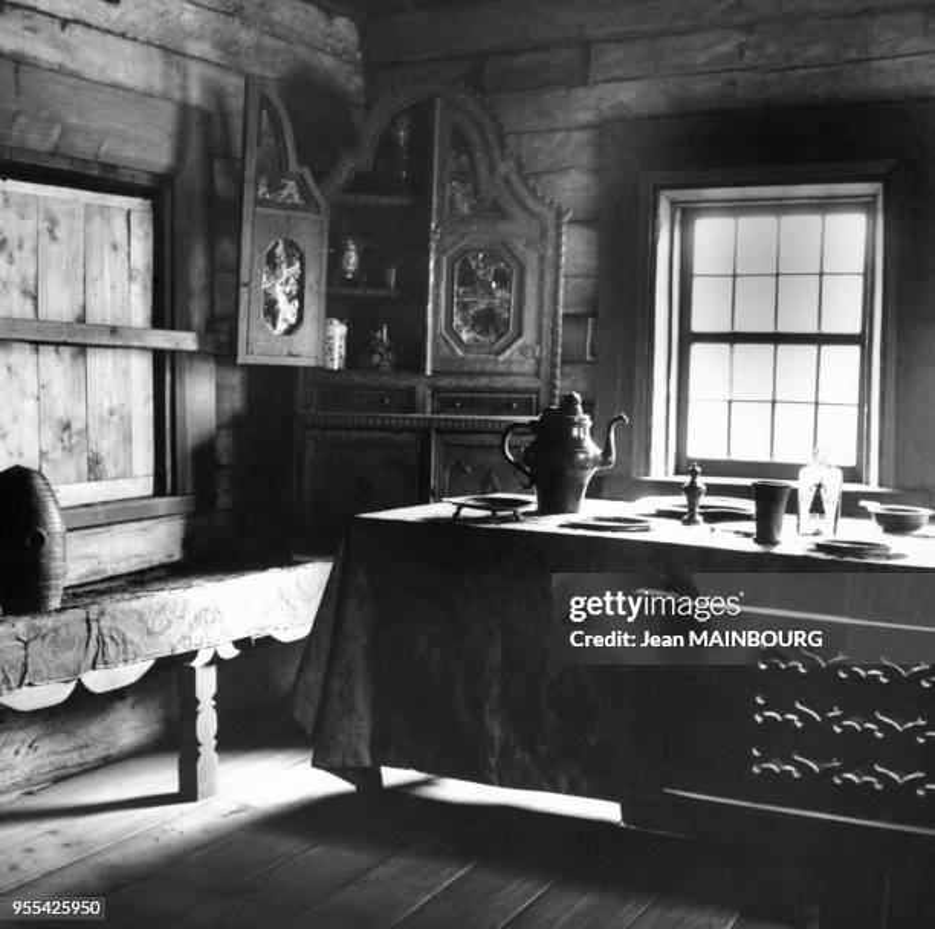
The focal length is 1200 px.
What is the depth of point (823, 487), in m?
3.445
